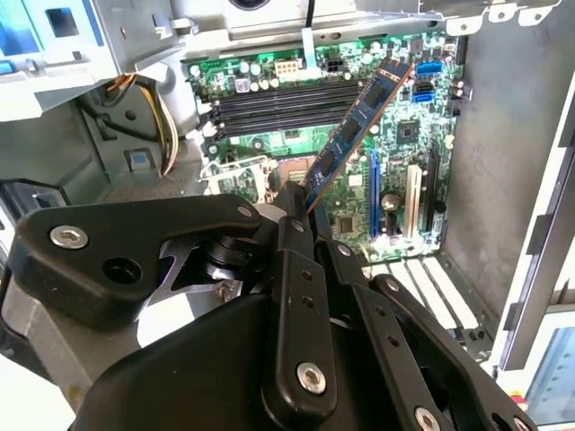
Distance from the spot at (415, 85) to the spot at (475, 250)? Report lengths in meters. Just the number.
0.170
quick q: the ram under 0.2 metres from the cam? Yes or no?
Yes.
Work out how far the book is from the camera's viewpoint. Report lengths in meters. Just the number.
No book in view.
I'd like the distance from the camera to the green motherboard at (404, 135). Report lengths in meters. Just the number.
0.345
